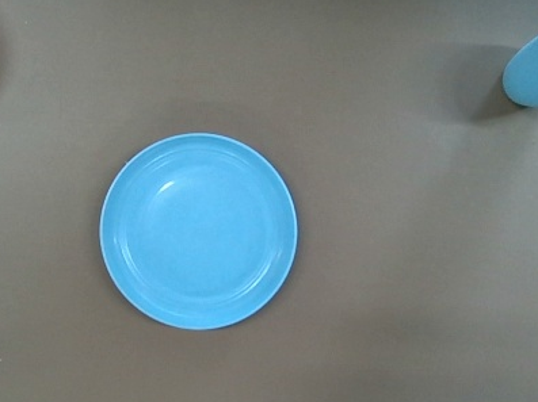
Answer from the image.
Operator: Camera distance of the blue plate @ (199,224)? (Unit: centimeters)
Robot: 55.1
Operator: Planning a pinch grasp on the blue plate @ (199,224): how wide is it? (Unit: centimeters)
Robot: 20.1
